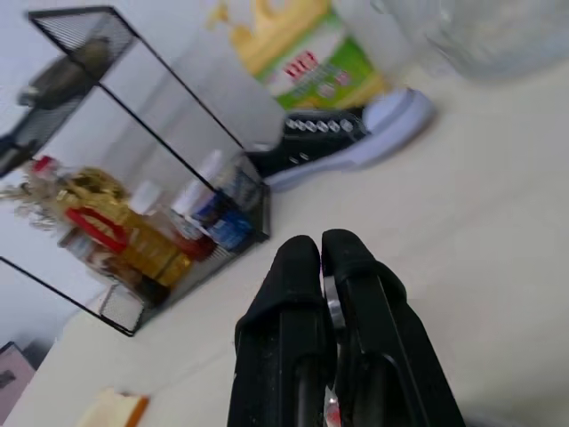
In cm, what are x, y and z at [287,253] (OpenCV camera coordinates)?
(0.2, 0.9, 8.1)

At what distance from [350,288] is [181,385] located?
367mm

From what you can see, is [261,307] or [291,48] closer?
[261,307]

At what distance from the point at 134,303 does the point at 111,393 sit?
0.619 feet

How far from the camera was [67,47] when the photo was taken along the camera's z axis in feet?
1.108

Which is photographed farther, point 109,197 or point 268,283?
point 109,197

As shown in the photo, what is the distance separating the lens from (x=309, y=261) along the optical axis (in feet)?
0.249

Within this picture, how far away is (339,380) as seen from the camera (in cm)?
6.6

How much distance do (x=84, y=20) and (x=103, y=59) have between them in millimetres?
51

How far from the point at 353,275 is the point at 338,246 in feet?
0.034

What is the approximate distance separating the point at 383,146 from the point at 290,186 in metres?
0.173

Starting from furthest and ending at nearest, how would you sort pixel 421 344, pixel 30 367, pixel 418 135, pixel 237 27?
pixel 30 367
pixel 237 27
pixel 418 135
pixel 421 344

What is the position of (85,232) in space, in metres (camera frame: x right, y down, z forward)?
(-0.292, 0.028, 0.522)

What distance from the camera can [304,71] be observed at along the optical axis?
1.575ft

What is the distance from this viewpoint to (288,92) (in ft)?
1.646

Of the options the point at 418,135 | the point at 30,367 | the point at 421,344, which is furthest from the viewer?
the point at 30,367

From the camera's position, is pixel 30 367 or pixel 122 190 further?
pixel 30 367

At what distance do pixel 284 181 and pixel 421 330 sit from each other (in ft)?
1.519

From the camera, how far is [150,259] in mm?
560

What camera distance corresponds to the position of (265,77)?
0.495m

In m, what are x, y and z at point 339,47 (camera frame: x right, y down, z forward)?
(0.079, -0.222, 0.464)

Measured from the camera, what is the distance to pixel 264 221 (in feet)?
1.623

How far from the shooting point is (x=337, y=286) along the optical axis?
7.3 centimetres
